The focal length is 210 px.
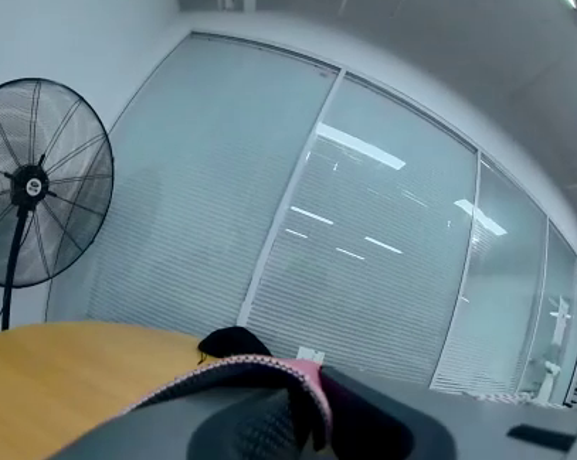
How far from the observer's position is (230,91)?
1.054 metres

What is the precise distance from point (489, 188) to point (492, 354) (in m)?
1.123

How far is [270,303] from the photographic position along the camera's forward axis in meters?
0.855

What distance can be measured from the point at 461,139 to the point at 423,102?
1.164 ft

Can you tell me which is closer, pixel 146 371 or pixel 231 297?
pixel 146 371

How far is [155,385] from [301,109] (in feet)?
4.079

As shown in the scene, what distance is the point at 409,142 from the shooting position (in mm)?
1100

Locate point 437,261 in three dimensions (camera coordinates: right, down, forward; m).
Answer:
(0.781, 0.142, 0.965)

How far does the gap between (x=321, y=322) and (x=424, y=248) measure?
655mm

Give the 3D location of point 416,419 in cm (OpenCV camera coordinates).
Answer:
(4.7, 6.9, 5.1)

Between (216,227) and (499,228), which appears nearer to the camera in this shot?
(216,227)

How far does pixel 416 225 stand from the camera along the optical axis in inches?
39.14

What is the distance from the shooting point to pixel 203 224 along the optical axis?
35.56 inches

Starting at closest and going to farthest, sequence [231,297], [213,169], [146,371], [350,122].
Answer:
[146,371]
[231,297]
[213,169]
[350,122]

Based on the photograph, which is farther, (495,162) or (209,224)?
(495,162)

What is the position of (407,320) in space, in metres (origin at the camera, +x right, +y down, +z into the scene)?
(0.582, 0.431, 0.885)

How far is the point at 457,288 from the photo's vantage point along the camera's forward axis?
3.092 ft

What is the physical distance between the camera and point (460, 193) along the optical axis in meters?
1.072

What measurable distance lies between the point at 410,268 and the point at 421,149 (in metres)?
0.708

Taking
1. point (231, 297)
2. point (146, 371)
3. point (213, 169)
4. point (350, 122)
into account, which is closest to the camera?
point (146, 371)

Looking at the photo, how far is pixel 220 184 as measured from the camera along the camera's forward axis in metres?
0.947

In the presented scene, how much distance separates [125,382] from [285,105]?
1246mm

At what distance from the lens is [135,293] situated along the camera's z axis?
0.809 meters
